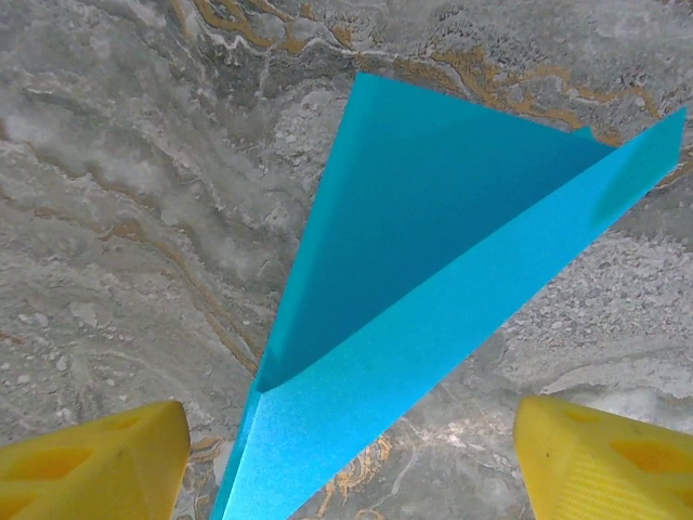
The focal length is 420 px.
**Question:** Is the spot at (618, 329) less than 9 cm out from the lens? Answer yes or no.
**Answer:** no

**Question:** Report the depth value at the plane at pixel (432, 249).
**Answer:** ~13.3 cm

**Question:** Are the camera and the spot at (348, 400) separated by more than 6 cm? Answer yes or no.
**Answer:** yes

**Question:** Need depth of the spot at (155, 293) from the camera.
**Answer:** ~14.2 cm

